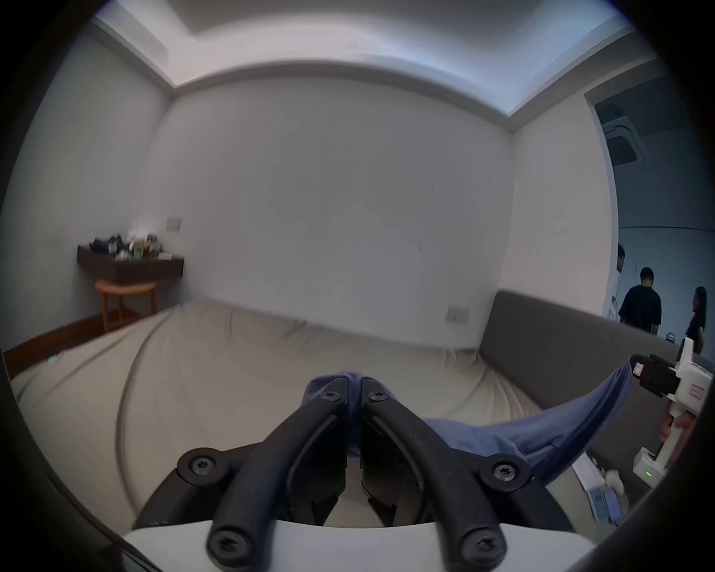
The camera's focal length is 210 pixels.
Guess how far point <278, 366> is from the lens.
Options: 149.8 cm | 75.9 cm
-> 75.9 cm
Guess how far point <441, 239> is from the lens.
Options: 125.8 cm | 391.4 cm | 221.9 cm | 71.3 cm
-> 125.8 cm
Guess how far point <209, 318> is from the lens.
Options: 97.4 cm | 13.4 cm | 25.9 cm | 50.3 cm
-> 97.4 cm
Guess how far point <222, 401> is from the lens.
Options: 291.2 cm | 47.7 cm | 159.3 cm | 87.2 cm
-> 47.7 cm
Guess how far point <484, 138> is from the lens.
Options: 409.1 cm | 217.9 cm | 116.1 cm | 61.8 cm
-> 116.1 cm
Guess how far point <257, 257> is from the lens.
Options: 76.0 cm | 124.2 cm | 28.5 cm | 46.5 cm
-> 124.2 cm
